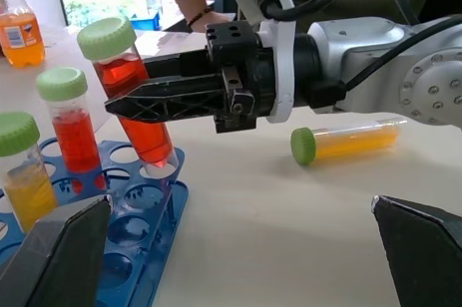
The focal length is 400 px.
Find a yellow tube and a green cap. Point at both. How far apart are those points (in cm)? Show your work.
Yellow tube: at (345, 142), depth ≈ 39.0 cm
Green cap: at (62, 84), depth ≈ 23.1 cm
Difference in the image plane ≈ 22.2 cm
Depth difference = 39.0 − 23.1 = 15.9 cm
Distance = √(difference in the image plane² + depth difference²) = √(22.2² + 15.9²) = 27.3 cm
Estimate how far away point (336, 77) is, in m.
0.25
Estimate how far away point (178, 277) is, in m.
0.30
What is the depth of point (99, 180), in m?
0.28
